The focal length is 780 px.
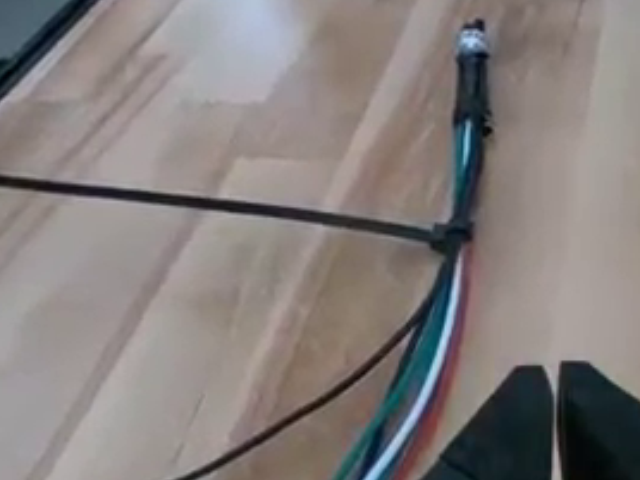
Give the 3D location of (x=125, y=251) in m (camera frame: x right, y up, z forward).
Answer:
(-0.066, -0.004, 0.291)

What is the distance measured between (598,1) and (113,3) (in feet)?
0.852

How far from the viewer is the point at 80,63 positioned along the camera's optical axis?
1.327 ft

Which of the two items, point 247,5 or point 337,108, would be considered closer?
point 337,108

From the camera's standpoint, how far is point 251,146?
316 mm

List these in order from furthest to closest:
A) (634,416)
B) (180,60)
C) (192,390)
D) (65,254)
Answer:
(180,60) → (65,254) → (192,390) → (634,416)

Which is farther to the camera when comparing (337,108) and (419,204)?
(337,108)

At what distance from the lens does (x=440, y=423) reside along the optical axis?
7.97 inches

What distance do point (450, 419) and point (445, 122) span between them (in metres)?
0.130

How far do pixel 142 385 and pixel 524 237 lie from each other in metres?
0.124

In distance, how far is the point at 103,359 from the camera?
0.842 ft

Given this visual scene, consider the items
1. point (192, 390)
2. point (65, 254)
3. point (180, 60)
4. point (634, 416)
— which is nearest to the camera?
point (634, 416)

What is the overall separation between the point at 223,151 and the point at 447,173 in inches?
3.75

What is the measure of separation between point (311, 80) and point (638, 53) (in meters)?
0.138

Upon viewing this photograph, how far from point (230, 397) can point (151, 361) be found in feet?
0.107

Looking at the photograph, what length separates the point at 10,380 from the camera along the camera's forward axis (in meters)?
0.262

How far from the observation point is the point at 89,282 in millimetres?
285

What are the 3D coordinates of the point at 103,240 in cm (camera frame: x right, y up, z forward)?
(-7.5, 0.0, 29.9)

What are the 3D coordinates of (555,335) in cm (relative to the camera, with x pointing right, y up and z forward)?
(6.6, -2.7, 21.0)

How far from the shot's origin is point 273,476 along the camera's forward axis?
20.7cm

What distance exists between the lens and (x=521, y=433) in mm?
77

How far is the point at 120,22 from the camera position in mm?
426

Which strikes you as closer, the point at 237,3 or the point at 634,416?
the point at 634,416
